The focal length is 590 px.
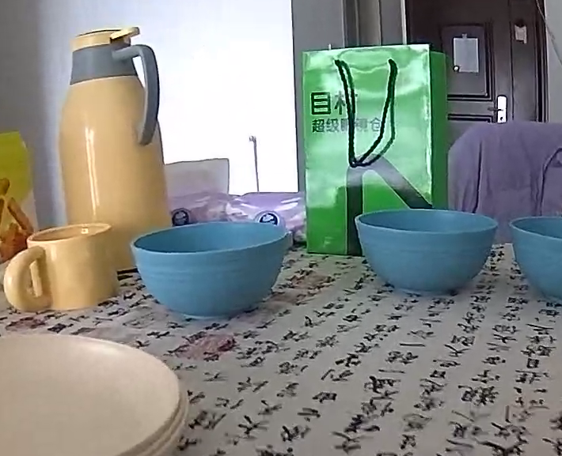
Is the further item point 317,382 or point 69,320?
point 69,320

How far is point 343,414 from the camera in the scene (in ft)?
1.147

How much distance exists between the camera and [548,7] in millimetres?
4337

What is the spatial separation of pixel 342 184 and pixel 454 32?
14.913 feet

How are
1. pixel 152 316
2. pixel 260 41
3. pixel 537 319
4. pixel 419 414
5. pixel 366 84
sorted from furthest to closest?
pixel 260 41 → pixel 366 84 → pixel 152 316 → pixel 537 319 → pixel 419 414

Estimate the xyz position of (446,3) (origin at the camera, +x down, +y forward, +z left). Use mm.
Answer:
(-1999, 4732, -1398)

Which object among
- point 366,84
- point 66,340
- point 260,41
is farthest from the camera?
point 260,41

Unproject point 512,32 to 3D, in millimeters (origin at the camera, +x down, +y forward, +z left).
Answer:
(-1729, 4539, -1919)

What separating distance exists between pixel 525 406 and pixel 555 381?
5.0 cm

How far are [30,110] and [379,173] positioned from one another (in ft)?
12.312

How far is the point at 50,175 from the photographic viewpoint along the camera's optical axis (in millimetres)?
3892

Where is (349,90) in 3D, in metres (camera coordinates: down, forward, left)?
(-0.178, 0.738, -0.086)

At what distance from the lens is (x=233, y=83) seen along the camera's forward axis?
3.181 m

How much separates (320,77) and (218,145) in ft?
8.473

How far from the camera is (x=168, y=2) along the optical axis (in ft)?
10.676

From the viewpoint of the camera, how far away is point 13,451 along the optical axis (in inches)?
11.26

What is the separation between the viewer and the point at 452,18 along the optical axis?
15.548 ft

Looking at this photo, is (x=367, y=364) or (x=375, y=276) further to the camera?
(x=375, y=276)

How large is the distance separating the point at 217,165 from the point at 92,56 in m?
0.272

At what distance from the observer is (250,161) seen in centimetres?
321.9

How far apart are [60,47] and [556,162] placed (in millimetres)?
3381

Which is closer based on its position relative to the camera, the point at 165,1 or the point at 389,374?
the point at 389,374

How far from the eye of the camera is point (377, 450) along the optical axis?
30.6 cm
